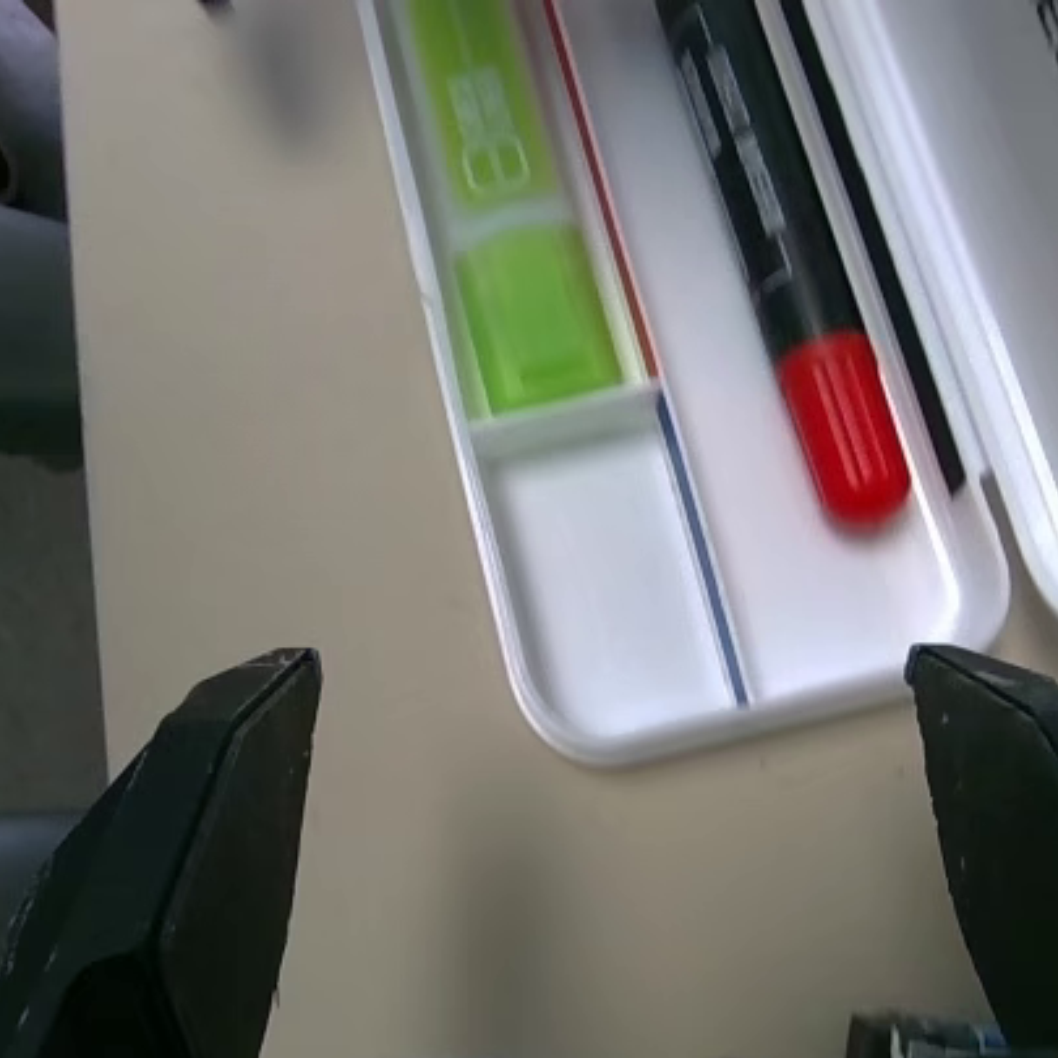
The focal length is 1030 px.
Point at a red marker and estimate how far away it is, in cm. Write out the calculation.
Location: (735, 92)
Endpoints: (745, 271), (832, 242)
Size in pixels = √((832 - 745)² + (271 - 242)²) = 92 px
Real size ≈ 1.6 cm
Distance from the camera = focal length · real size / size in pixels = 1030 · 1.6 / 92 = 17.9 cm
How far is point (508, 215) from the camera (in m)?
0.189
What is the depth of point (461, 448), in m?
0.187
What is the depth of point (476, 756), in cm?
17.8
